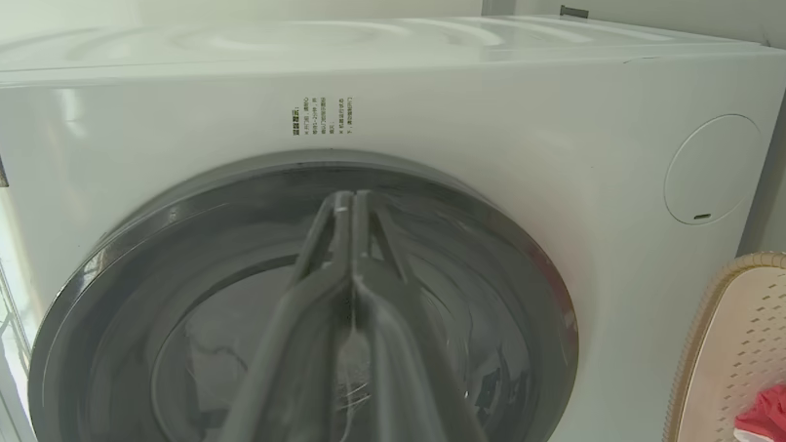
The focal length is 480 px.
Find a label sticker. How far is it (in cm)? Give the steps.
Pixel: (322, 114)
Endpoints: (291, 116), (353, 113)
Span in the image = sqrt((353 - 291)**2 + (116 - 113)**2) = 62 px
True span ~ 4.6 cm
Distance = focal length * true span / span in the image = 480 * 4.6 / 62 = 35.6 cm
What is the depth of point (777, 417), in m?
0.397
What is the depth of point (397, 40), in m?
0.466
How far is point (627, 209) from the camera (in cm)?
43.9
